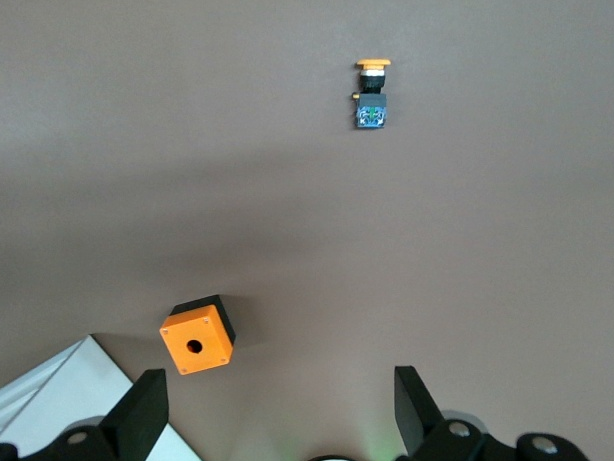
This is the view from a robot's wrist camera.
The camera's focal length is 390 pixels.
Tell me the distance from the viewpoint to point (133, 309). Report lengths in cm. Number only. 57.0
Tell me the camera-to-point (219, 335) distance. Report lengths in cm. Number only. 52.0
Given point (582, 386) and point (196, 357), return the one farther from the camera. point (582, 386)
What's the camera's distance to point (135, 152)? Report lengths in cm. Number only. 50.0
